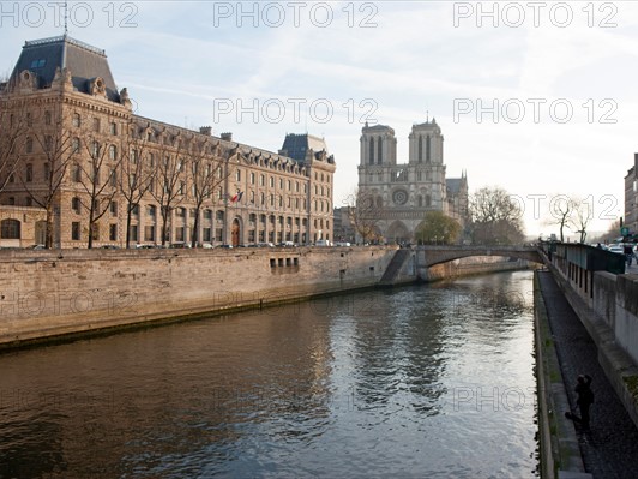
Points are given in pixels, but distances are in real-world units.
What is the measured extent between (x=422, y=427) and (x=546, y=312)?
15.7m

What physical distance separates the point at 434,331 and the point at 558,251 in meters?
17.5

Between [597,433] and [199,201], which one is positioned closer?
[597,433]

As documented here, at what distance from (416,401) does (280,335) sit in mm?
13847

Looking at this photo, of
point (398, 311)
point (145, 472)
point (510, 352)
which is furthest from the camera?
point (398, 311)

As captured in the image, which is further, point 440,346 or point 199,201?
point 199,201

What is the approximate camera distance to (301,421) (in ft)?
61.6

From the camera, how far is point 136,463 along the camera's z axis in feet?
51.0

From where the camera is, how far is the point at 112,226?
2398 inches

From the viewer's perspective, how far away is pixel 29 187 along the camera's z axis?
180 feet

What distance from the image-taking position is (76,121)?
54.7 metres

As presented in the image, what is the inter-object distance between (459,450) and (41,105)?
158 ft

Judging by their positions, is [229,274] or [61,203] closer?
[229,274]

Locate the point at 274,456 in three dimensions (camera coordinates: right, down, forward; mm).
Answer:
(-1126, 5442, 16118)

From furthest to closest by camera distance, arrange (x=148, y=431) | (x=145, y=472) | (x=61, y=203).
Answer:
1. (x=61, y=203)
2. (x=148, y=431)
3. (x=145, y=472)

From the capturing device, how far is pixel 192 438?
56.8ft

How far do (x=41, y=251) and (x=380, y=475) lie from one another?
76.1 feet

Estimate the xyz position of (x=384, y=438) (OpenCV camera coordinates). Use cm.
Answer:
(178, 542, 1745)

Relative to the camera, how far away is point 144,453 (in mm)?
16241

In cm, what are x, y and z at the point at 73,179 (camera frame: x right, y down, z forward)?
(-2082, -509, 5493)

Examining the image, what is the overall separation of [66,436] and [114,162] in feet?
146

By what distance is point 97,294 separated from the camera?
34698mm

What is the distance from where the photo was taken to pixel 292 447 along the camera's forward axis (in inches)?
661
